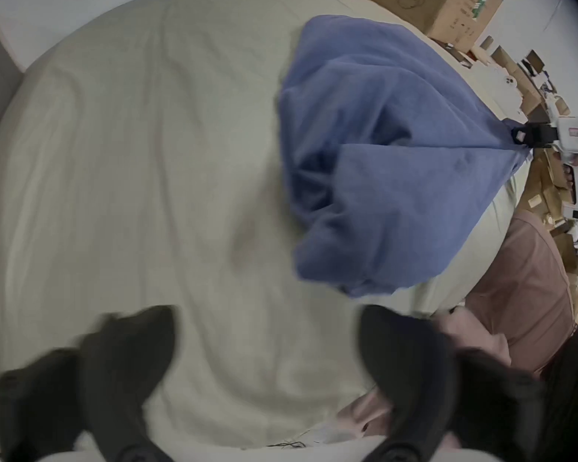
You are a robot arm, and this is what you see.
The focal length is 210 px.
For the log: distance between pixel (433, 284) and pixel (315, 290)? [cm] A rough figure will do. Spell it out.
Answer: Fourteen centimetres
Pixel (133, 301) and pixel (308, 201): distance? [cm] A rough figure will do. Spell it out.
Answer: Eighteen centimetres
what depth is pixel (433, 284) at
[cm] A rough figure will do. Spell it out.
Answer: Nineteen centimetres
